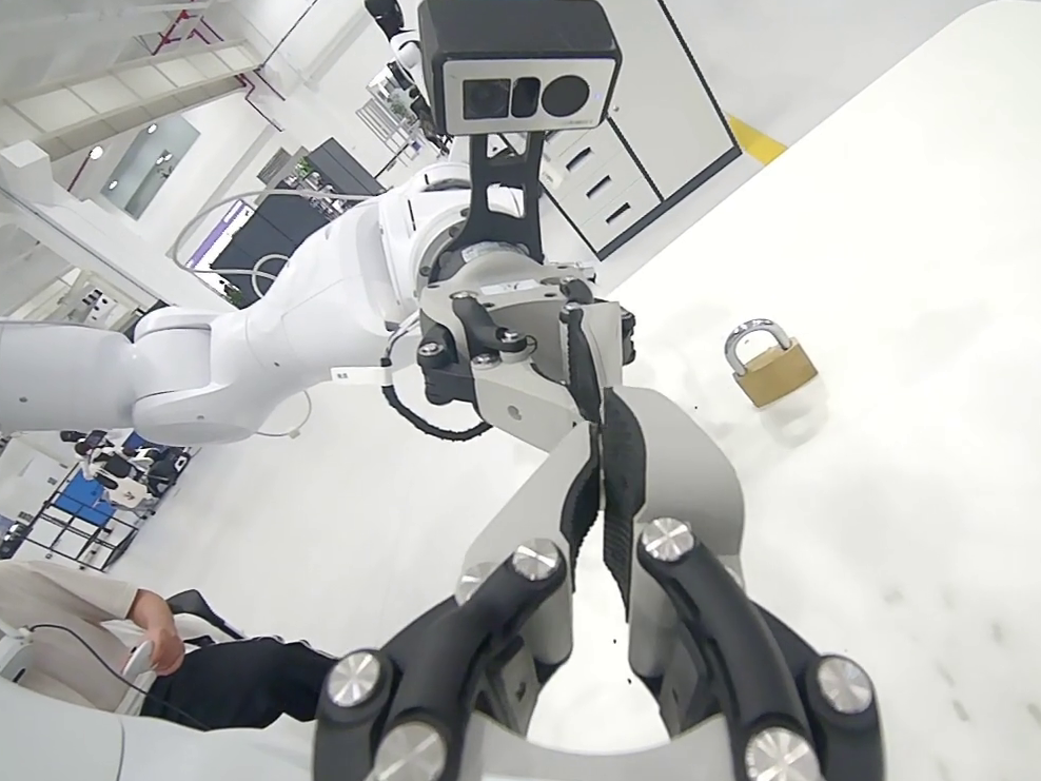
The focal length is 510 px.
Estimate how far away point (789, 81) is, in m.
2.34
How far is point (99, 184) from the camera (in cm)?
491.7
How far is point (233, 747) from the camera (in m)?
0.35
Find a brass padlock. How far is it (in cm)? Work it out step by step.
Pixel: (778, 370)
Opposite edges: (735, 379), (792, 341)
Apparent size = √((792 − 735)² + (379 − 341)²) = 69 px
True size ≈ 4.0 cm
Distance = focal length × true size ÷ apparent size = 510 × 4.0 ÷ 69 = 29.6 cm
